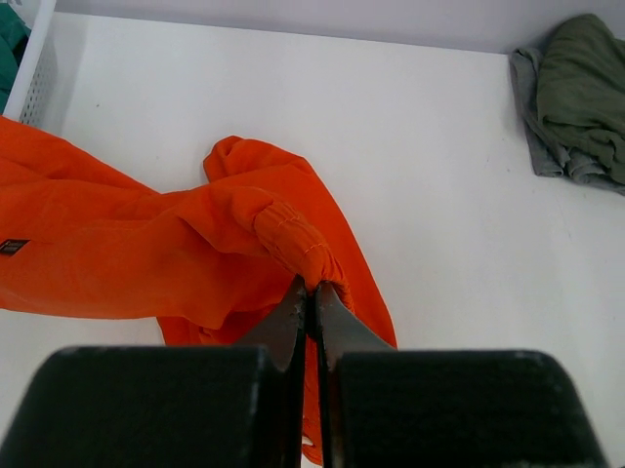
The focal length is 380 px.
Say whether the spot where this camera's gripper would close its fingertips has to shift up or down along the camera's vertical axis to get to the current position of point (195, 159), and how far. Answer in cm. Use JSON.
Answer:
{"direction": "up", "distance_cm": 10.9}

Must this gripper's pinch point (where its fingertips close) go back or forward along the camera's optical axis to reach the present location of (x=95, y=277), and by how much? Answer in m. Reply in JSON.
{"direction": "forward", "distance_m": 0.095}

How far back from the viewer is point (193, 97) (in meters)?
0.53

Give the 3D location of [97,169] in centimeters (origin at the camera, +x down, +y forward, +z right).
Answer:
(-5.8, 36.8, -20.3)

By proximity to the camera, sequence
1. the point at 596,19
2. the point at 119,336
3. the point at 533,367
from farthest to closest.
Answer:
the point at 596,19 > the point at 119,336 > the point at 533,367

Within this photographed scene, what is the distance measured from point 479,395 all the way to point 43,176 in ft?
1.34

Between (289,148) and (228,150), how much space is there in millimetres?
85

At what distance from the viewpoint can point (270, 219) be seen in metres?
0.17

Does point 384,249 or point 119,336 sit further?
point 384,249

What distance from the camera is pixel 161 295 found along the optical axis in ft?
0.78

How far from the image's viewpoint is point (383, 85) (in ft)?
1.92

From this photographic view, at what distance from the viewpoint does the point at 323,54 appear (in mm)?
587

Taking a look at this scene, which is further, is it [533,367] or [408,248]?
[408,248]

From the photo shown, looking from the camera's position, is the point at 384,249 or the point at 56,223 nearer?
the point at 56,223

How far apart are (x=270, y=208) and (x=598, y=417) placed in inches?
20.97

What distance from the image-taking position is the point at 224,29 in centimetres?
57.1

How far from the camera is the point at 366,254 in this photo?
1.601 feet

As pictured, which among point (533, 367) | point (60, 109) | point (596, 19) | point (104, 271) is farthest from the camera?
point (596, 19)

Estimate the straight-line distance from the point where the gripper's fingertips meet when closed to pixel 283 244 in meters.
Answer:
0.01

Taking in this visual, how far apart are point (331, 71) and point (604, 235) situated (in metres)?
0.47

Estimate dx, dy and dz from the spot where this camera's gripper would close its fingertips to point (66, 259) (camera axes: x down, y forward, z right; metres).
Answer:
(0.003, 0.109, -0.162)

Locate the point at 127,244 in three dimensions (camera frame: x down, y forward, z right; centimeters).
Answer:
(0.9, 24.3, -11.5)

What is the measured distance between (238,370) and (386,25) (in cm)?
65.8

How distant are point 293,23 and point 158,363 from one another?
24.92 inches

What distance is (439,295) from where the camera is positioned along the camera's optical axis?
0.48 metres

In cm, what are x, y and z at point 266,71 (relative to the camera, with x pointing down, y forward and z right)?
(-23.1, 55.8, -6.3)

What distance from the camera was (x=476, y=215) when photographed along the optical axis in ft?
1.75
